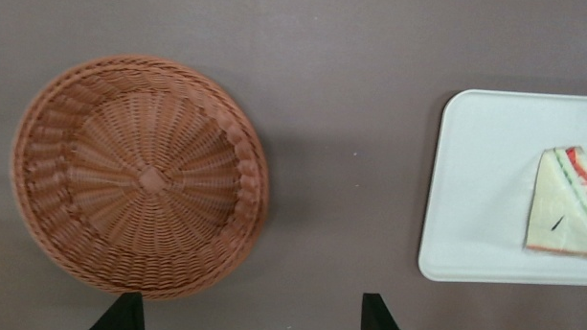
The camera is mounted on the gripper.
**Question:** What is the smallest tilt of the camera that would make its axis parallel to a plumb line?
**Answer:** 14 degrees

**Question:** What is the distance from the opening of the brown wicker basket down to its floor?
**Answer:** 43 mm

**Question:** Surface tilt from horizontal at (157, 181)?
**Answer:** 3 degrees

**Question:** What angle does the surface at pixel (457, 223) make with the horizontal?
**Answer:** 0 degrees

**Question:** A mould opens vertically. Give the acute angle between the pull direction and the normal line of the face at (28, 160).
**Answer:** 60 degrees

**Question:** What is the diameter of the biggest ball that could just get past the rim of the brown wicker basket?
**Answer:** 274 mm

